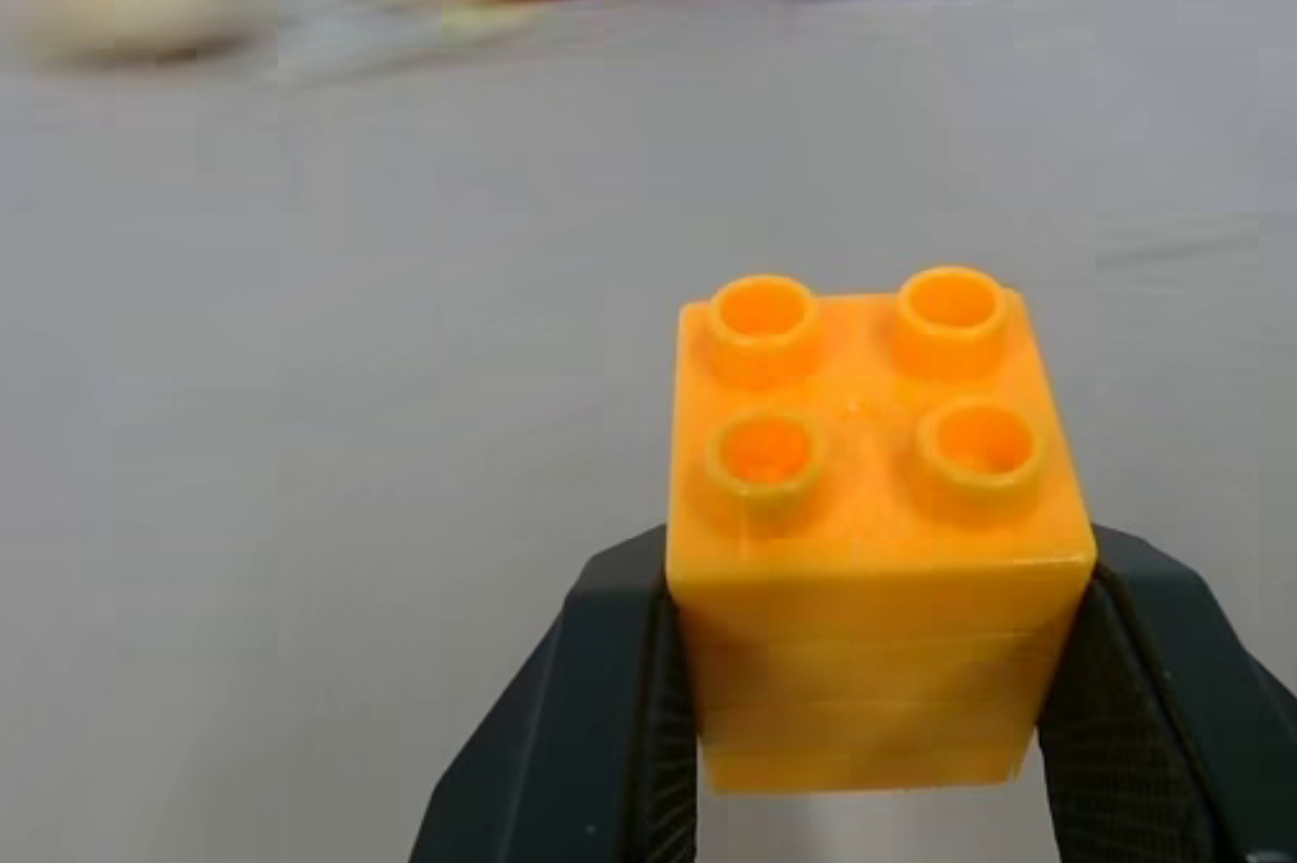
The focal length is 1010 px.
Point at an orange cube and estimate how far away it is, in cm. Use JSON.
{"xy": [879, 529], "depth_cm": 7.7}
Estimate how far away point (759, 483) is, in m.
0.081
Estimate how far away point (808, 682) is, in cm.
8.5
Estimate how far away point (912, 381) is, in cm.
8.6
